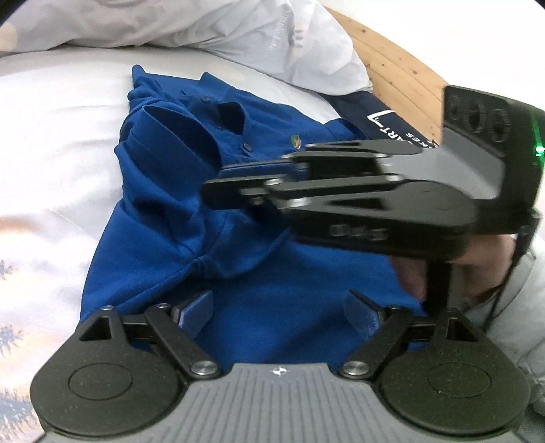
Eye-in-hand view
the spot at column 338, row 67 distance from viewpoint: 0.725 meters.
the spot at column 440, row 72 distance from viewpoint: 0.763 meters.
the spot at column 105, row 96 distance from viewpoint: 0.212 meters.
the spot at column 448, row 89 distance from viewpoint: 0.125 meters.
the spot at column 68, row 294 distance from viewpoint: 0.096 meters.
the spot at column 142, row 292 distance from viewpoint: 0.104 meters.
